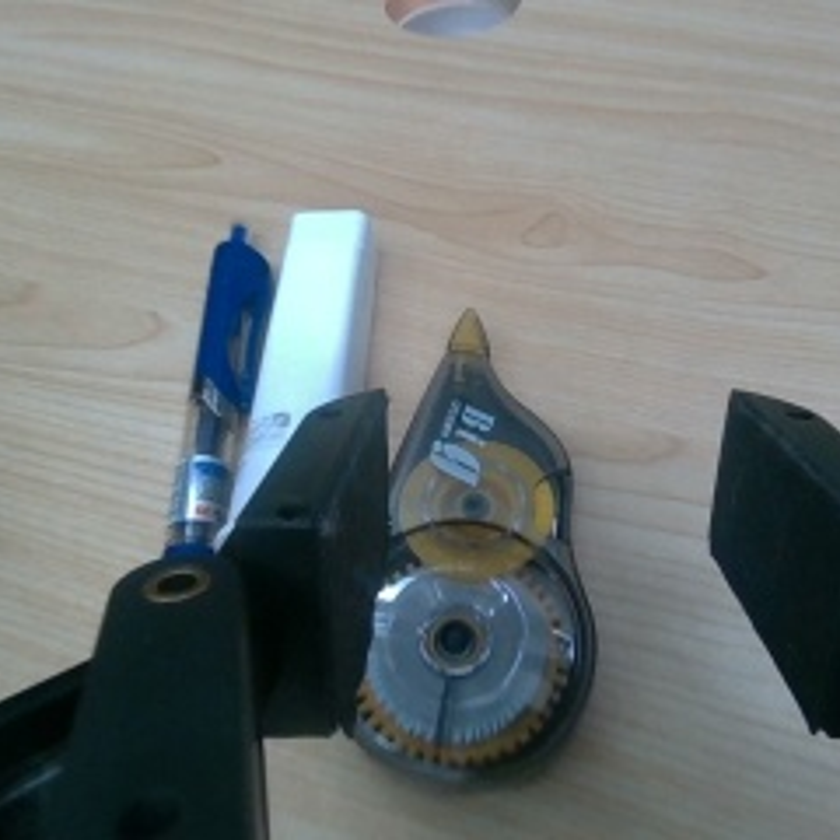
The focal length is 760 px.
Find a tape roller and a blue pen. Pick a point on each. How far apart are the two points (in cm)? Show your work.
Tape roller: pixel (477, 684), depth ~ 13.3 cm
Blue pen: pixel (239, 288), depth ~ 19.0 cm
Gap in the image plane ~ 9.9 cm
Depth gap = 19.0 - 13.3 = 5.7 cm
Total distance = sqrt(gap in the image plane**2 + depth gap**2) = sqrt(9.9**2 + 5.7**2) = 11.4 cm
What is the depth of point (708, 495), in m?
0.165
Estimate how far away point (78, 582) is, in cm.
16.1
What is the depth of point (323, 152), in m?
0.231
